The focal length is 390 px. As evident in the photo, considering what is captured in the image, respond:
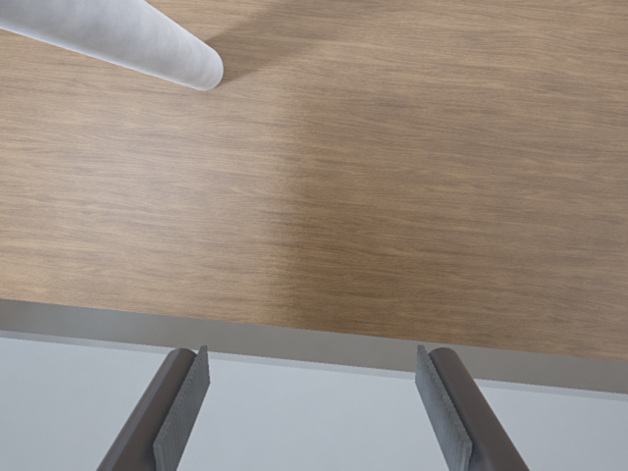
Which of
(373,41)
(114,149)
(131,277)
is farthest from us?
(131,277)

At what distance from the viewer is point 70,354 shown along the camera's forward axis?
0.521 ft

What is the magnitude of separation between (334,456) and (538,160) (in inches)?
35.11

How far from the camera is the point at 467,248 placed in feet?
3.040

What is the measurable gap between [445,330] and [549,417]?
87.0 centimetres

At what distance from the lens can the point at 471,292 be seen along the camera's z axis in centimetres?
95.5

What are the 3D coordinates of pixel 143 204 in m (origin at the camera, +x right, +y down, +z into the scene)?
(-0.398, -0.072, 0.924)

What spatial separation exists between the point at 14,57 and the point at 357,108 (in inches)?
29.39

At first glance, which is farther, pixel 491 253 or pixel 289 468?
pixel 491 253

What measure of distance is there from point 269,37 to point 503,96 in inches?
20.08

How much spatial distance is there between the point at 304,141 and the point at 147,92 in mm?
357

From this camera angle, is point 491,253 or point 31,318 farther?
point 491,253

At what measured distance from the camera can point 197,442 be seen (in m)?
0.168

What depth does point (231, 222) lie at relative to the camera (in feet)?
3.044

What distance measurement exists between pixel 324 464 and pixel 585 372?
11.9 centimetres

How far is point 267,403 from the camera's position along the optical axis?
16.2cm

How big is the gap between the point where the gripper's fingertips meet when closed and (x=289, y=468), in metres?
0.090

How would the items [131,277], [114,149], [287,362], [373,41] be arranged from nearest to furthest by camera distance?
[287,362] < [373,41] < [114,149] < [131,277]

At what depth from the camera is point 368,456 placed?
6.58 inches

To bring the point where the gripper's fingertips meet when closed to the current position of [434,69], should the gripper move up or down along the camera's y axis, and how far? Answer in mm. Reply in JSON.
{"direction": "up", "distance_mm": 384}

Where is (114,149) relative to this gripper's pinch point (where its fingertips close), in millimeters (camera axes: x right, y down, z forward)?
(-451, -230, 784)

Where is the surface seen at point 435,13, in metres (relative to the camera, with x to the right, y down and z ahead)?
(0.246, -0.451, 0.801)

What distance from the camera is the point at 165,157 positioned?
2.932ft

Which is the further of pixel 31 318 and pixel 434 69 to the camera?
pixel 434 69

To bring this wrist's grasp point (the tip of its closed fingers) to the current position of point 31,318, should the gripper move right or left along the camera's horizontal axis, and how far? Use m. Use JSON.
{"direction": "left", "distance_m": 0.121}

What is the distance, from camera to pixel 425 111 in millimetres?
851

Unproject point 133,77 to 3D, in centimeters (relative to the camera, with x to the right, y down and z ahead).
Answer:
(-38.8, -34.2, 85.1)
